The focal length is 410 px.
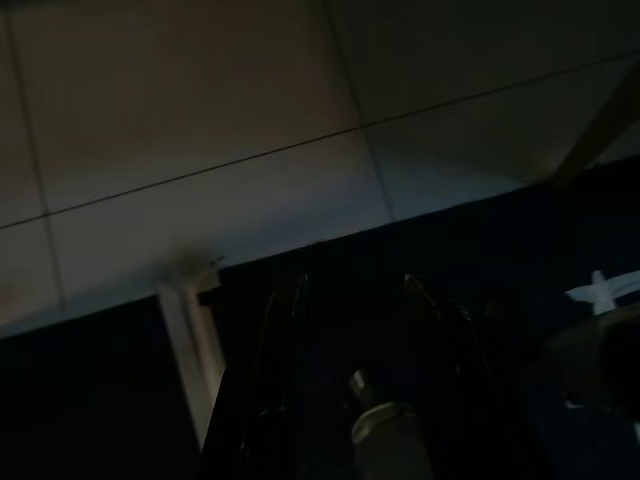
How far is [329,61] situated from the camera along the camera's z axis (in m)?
0.518

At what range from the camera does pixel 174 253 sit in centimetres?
47.3

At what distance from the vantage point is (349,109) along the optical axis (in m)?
0.509

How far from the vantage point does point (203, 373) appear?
44.6 centimetres

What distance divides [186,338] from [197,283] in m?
0.062

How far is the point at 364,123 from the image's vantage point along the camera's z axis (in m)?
0.507

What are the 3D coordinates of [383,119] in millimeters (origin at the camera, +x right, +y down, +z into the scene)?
(74, -149, 508)

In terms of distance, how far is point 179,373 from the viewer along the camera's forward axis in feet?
1.464

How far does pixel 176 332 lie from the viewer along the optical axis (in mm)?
453

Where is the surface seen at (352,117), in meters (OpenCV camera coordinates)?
(0.035, -0.152, 0.508)

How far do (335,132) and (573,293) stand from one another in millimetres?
339

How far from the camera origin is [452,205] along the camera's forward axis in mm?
490

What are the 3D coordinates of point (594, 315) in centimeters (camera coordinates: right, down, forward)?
(31.0, 8.8, 46.4)

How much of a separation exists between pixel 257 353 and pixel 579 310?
49.8cm

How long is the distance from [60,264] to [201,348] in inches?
7.88

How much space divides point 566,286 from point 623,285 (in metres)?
0.068

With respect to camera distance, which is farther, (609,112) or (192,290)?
(192,290)

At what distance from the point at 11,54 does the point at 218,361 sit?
49.0 cm

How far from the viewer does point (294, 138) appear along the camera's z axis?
1.645ft
